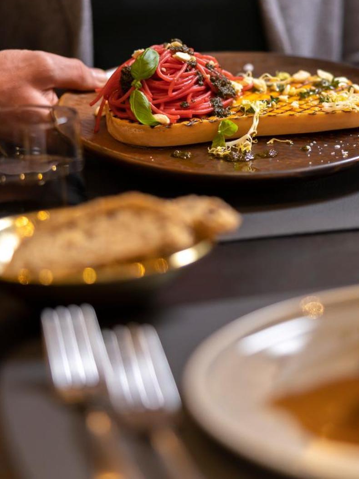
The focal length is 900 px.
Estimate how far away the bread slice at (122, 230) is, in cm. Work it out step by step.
Opposite edges: (4, 268), (241, 217)
Real size ≈ 22.8 cm
Size in pixels = √((241 - 4)² + (268 - 217)²) = 242 px
Depth = focal length × real size / size in pixels = 900 × 22.8 / 242 = 84.8 cm
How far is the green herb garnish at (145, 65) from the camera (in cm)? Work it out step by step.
Opposite edges: (155, 50), (135, 80)
Real size ≈ 5.6 cm
Size in pixels = √((155 - 135)² + (80 - 50)²) = 36 px
Depth = focal length × real size / size in pixels = 900 × 5.6 / 36 = 140.0 cm
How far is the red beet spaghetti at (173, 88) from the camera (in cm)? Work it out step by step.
Opposite edges: (92, 101), (234, 81)
Real size ≈ 22.7 cm
Size in pixels = √((234 - 92)² + (101 - 81)²) = 143 px
Depth = focal length × real size / size in pixels = 900 × 22.7 / 143 = 142.9 cm
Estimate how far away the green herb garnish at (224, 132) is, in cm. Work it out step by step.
Opposite edges: (231, 120), (212, 147)
Real size ≈ 5.0 cm
Size in pixels = √((231 - 212)² + (147 - 120)²) = 33 px
Depth = focal length × real size / size in pixels = 900 × 5.0 / 33 = 136.4 cm
